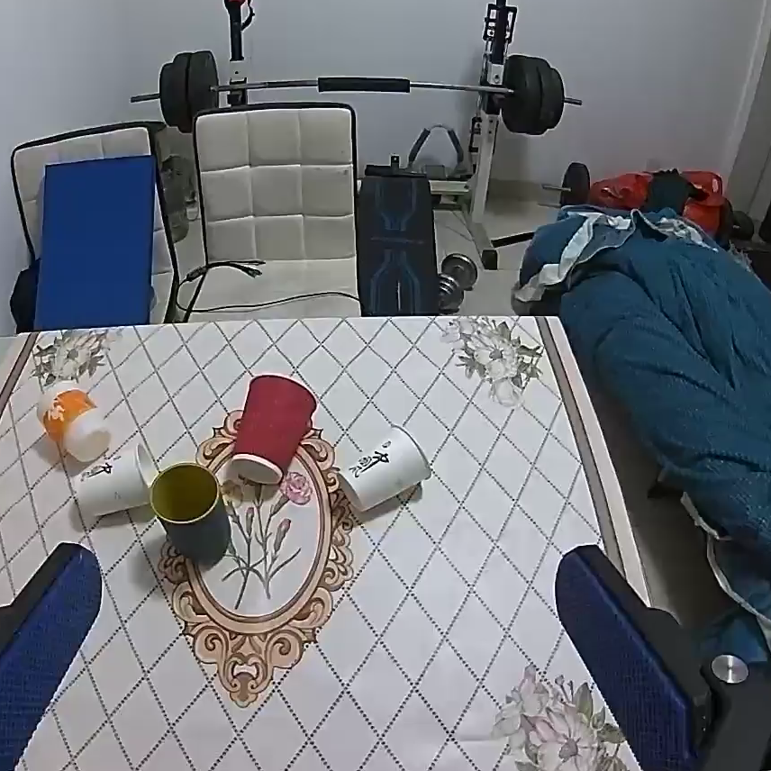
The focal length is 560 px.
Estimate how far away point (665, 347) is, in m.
1.313
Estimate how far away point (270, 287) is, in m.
1.388
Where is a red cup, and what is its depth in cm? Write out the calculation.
Location: (269, 428)
Edges: (259, 482), (288, 376)
Apparent size = sqrt((288 - 259)^2 + (482 - 376)^2) = 110 px
Actual size: about 12.9 cm
Depth = focal length * actual size / apparent size = 560 * 12.9 / 110 = 65.7 cm
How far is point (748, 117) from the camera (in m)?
1.973
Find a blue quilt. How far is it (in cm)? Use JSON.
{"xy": [735, 409], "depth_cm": 111.1}
